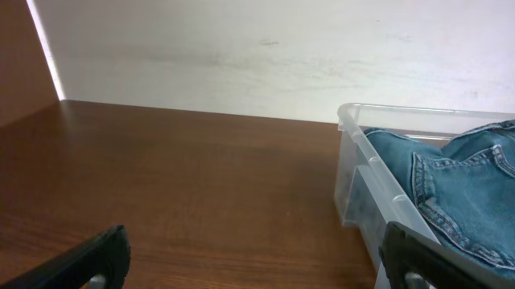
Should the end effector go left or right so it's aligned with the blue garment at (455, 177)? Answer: right
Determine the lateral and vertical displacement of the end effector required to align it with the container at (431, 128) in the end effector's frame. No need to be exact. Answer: 23 cm right / 6 cm down
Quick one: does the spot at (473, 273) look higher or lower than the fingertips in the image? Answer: lower
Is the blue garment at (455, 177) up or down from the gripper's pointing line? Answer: down
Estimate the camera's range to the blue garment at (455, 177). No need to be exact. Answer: 27 cm
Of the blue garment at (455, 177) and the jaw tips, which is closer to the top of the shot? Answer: the blue garment at (455, 177)
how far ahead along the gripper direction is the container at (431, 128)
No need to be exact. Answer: 25 cm
